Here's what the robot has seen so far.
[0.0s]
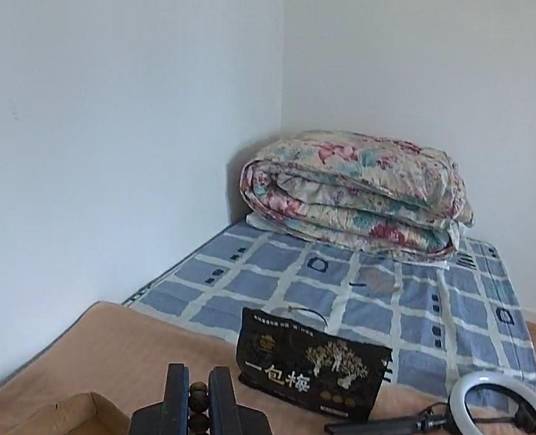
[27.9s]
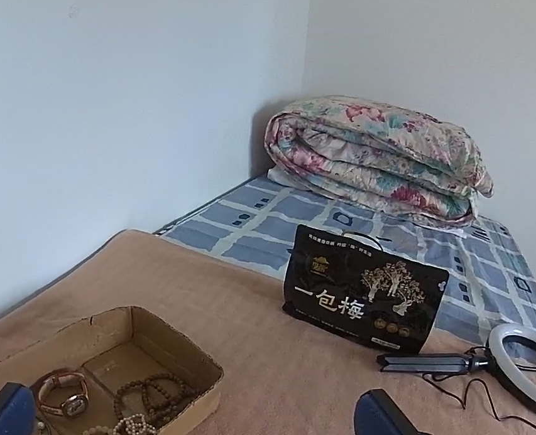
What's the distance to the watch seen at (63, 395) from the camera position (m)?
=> Approx. 0.36 metres.
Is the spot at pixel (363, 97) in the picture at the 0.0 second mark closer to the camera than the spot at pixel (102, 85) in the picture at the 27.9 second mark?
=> No.
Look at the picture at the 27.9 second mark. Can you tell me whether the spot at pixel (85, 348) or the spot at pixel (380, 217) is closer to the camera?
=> The spot at pixel (85, 348).
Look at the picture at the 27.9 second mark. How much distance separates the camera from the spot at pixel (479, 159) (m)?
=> Approx. 1.06 metres.
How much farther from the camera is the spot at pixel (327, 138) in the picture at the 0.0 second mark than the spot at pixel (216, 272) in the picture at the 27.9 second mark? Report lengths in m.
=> 0.61 metres.
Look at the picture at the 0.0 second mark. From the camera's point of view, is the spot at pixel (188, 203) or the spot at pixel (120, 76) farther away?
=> The spot at pixel (188, 203).
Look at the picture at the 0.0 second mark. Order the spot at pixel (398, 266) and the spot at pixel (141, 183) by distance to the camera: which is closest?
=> The spot at pixel (141, 183).
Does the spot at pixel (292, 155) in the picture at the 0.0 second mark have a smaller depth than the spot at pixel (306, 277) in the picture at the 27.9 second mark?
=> No.
